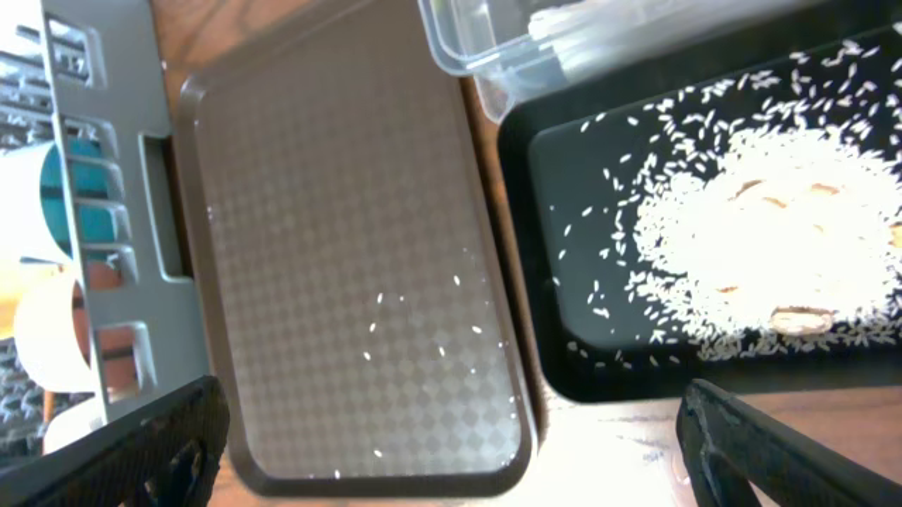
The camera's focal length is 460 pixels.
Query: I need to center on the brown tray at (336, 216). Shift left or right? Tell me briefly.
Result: Easy: left.
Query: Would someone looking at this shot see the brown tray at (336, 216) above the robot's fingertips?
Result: Yes.
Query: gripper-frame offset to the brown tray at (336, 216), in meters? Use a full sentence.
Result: It's 0.096 meters to the left, 0.062 meters down and 0.293 meters forward.
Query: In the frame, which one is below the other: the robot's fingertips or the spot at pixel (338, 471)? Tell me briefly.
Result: The spot at pixel (338, 471) appears below the robot's fingertips in the frame.
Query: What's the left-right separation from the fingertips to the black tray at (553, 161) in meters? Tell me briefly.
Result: Just about 0.072 meters to the right.
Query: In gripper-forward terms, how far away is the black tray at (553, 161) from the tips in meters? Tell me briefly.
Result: That'd be 0.241 meters.
